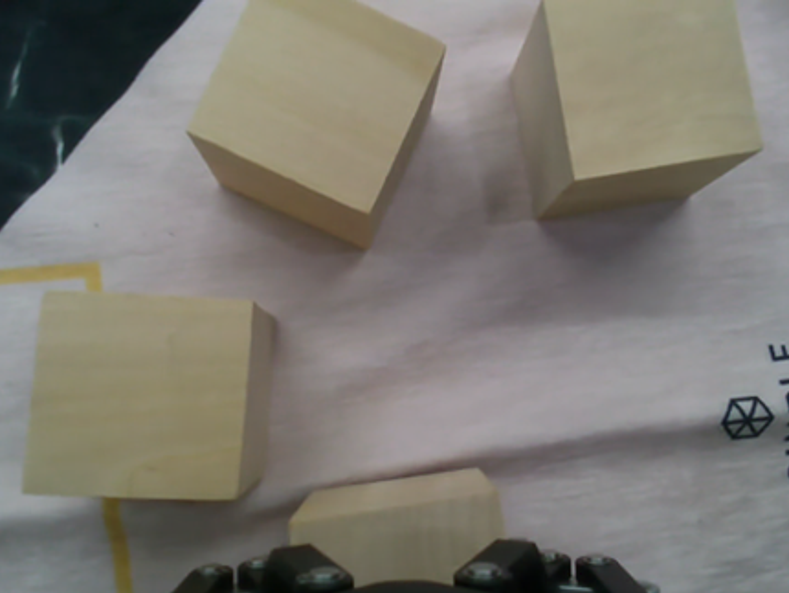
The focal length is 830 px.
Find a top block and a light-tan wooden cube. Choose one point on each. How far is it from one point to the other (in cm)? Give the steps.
Top block: at (635, 107), depth ≈ 25.7 cm
Light-tan wooden cube: at (399, 529), depth ≈ 24.1 cm
Difference in the image plane ≈ 14.6 cm
Depth difference = 25.7 − 24.1 = 1.6 cm
Distance = √(difference in the image plane² + depth difference²) = √(14.6² + 1.6²) = 14.7 cm
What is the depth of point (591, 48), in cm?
25.7
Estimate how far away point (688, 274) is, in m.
0.31
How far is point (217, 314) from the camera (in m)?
0.24
